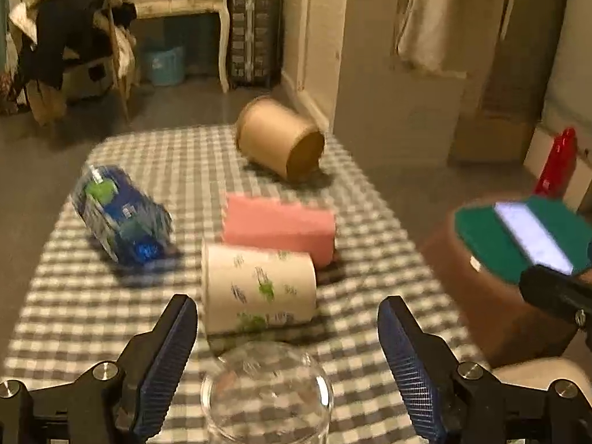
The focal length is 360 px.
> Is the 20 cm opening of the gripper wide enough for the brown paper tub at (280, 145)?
Yep.
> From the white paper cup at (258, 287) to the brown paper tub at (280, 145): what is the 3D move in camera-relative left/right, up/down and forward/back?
Right 1.2 cm, up 13.1 cm and forward 18.1 cm.
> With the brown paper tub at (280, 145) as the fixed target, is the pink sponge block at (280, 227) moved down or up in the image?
Up.
